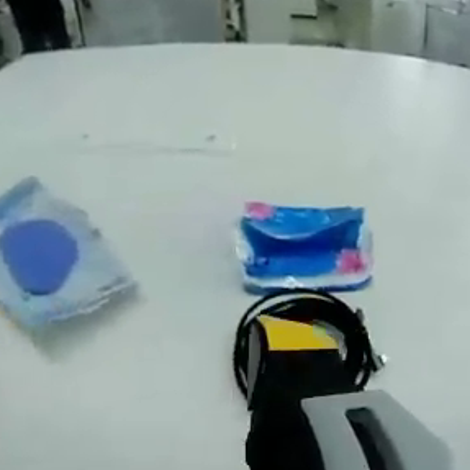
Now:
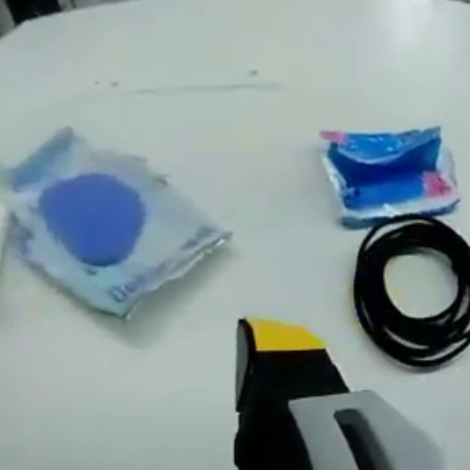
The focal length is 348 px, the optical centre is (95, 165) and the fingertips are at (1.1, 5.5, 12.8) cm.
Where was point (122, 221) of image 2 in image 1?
[58, 262]
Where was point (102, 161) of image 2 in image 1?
[55, 209]
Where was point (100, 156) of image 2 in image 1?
[55, 204]
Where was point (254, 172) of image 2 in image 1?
[178, 234]
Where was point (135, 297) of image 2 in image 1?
[50, 322]
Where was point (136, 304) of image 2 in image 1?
[49, 329]
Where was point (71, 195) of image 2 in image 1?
[25, 236]
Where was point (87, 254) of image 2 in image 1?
[27, 284]
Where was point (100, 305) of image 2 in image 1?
[27, 325]
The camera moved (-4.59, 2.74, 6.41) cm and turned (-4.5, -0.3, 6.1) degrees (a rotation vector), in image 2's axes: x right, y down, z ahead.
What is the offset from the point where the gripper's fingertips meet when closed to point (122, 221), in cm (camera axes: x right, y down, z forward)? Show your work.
In image 1: (58, 262)
Lens distortion: small
Corrected for the turn = (58, 262) rotated by (4.5, 0.3, -6.1) degrees = (69, 236)
Shift in x = 69 - 122 = -53 px
Pixels from centre = 69 - 95 = -26 px
Depth = (focal length * move right - pixels from centre * move ahead) / shift = (348 * (-4.59) - (-26) * 6.41) / (-53) = (-1597.32 - (-166.66)) / (-53) = -1430.66 / (-53) = 27.0 cm
Right of the camera = (x - centre x) * depth / focal length = (122 - 95) * 27.0 / 348 = 2.1 cm
Down from the camera = (y - centre y) * depth / focal length = (221 - 165) * 27.0 / 348 = 4.3 cm
Offset = (right, down, depth) - fingertips = (2.1, 4.3, 27.0) - (1.1, 5.5, 12.8) = (1.0, -1.2, 14.2) cm
Between the fingers? no
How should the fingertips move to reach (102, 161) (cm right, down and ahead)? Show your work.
In image 1: (55, 209)
Lens distortion: small
Corrected for the turn = (55, 209) rotated by (4.5, 0.3, -6.1) degrees = (61, 185)
Shift in x = 61 - 102 = -41 px
Pixels from centre = 61 - 95 = -34 px
Depth = (focal length * move right - pixels from centre * move ahead) / shift = (348 * (-4.59) - (-34) * 6.41) / (-41) = (-1597.32 - (-217.94)) / (-41) = -1379.38 / (-41) = 33.6 cm
Right of the camera = (x - centre x) * depth / focal length = (102 - 95) * 33.6 / 348 = 0.7 cm
Down from the camera = (y - centre y) * depth / focal length = (161 - 165) * 33.6 / 348 = -0.4 cm
Offset = (right, down, depth) - fingertips = (0.7, -0.4, 33.6) - (1.1, 5.5, 12.8) = (-0.4, -5.9, 20.8) cm
Between the fingers? no
